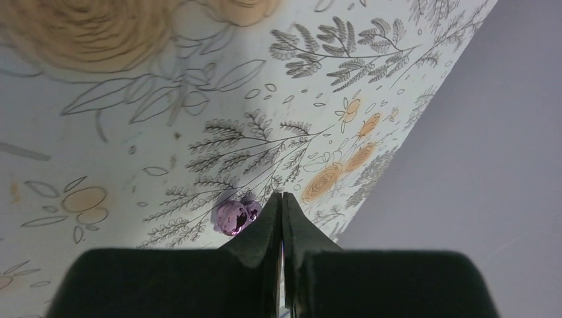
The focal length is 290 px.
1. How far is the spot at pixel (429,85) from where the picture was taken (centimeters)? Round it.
The camera is 22cm from the spot at pixel (429,85).
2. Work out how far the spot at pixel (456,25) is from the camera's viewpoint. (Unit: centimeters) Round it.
Close to 18cm.
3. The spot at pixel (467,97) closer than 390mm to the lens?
yes
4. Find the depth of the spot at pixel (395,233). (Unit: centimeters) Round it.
The camera is 35cm from the spot at pixel (395,233).
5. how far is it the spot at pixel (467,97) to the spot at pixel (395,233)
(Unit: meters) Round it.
Just about 0.18m.
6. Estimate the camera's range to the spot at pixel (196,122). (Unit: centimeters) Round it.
Approximately 10cm.
